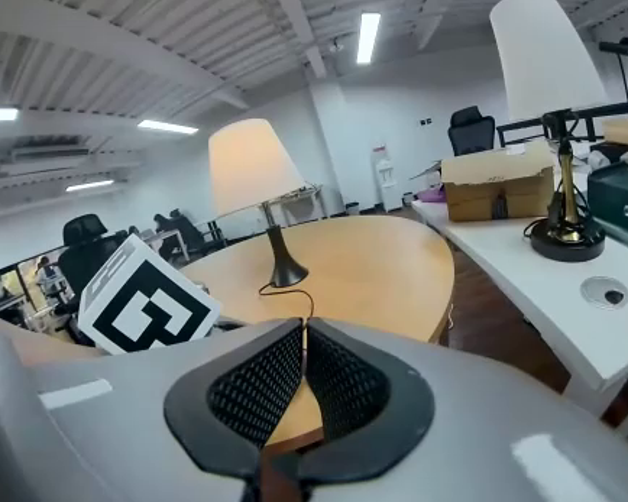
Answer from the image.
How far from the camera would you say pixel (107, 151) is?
Roughly 320 cm
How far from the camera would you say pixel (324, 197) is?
Roughly 410 cm
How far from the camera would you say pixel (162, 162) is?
Roughly 403 cm
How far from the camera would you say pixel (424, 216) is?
Roughly 66 cm
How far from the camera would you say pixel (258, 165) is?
Roughly 38 cm
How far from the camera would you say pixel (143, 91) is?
Roughly 211 cm
